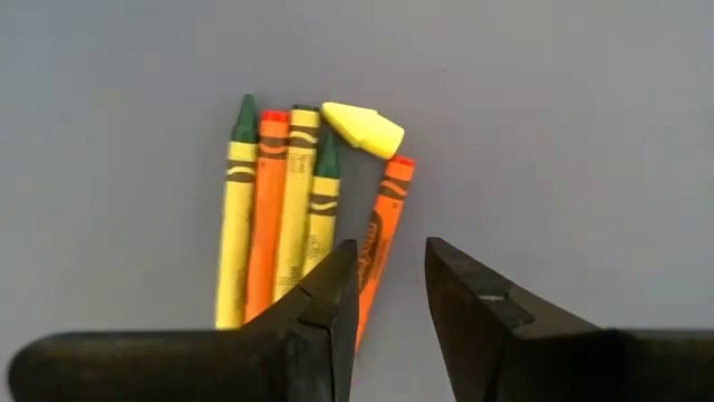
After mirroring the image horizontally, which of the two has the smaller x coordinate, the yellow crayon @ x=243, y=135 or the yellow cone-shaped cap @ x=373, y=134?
The yellow cone-shaped cap
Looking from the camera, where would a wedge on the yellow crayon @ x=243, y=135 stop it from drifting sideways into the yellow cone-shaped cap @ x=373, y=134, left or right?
Right
